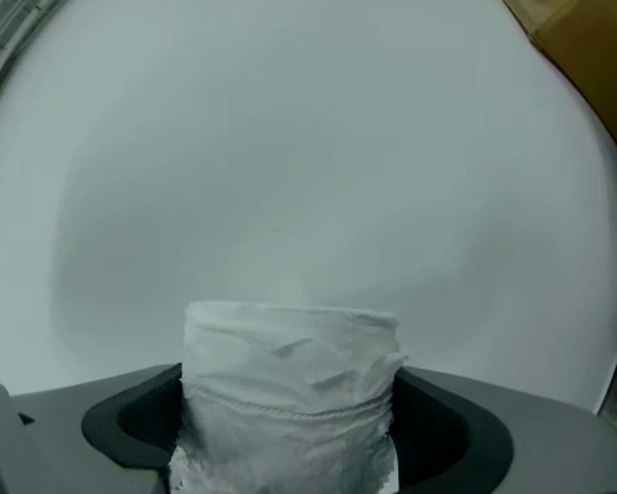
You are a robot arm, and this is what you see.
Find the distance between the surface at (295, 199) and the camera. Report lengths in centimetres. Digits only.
17
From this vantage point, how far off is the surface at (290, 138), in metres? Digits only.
0.18
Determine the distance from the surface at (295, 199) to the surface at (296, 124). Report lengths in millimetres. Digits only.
73
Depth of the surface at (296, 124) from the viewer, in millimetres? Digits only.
177
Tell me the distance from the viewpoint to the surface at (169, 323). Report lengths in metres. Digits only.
0.16
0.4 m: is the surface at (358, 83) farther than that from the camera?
No.
